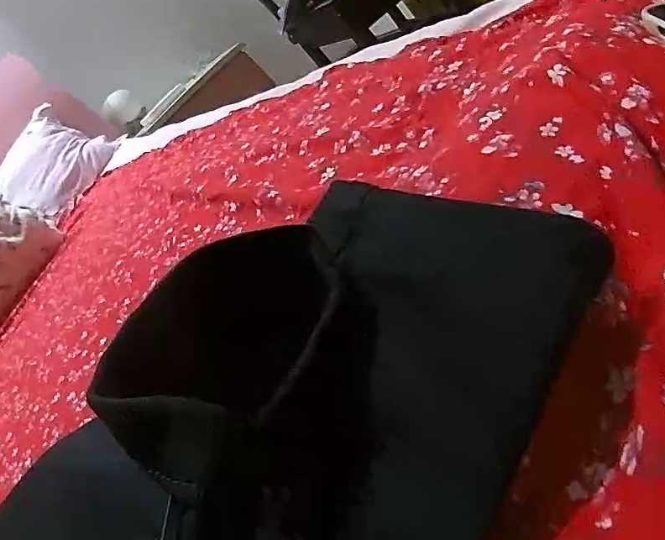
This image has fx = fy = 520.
A string stretched from the spot at pixel (465, 507) to the spot at pixel (35, 233) would measure one thousand one hundred thirty-four millimetres.
Weighing the spot at pixel (35, 233) against the spot at pixel (440, 463) for camera distance, the nearer is the spot at pixel (440, 463).
Between the spot at pixel (513, 23) and the spot at pixel (170, 197), the greater distance from the camera belongs to the spot at pixel (170, 197).
The spot at pixel (159, 151) sits nine hundred thirty-seven millimetres from the camera.
The camera depth at the spot at pixel (521, 390) is one hundred nineteen millimetres.
